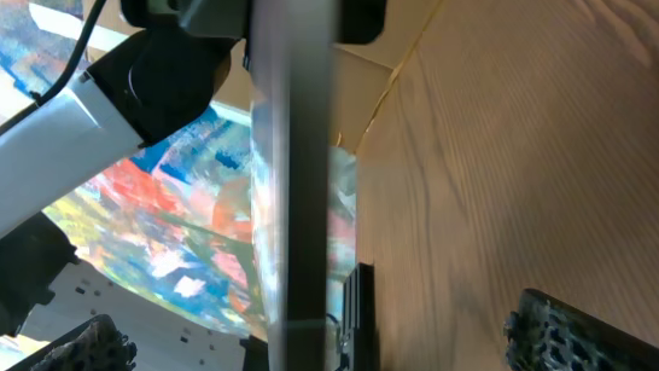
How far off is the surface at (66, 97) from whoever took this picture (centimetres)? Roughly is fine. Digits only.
21
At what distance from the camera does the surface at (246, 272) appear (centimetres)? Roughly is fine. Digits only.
126
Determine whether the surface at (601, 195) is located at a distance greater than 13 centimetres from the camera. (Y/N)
Y
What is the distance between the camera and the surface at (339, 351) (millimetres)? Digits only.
503
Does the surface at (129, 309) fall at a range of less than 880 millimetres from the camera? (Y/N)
Y
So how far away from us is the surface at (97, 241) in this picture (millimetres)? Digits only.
1201
